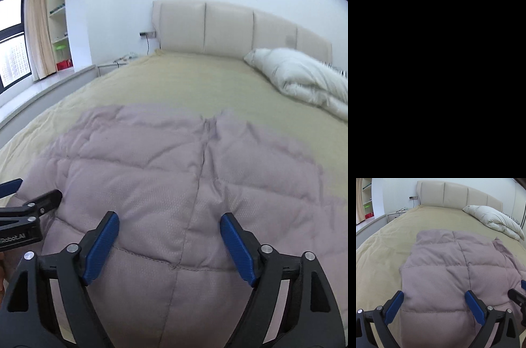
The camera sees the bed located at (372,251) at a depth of 23 centimetres.
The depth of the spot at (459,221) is 62 centimetres.
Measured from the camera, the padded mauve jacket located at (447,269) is 13 centimetres away.
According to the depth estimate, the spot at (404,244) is 27 centimetres from the camera.
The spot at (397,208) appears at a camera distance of 136 centimetres.
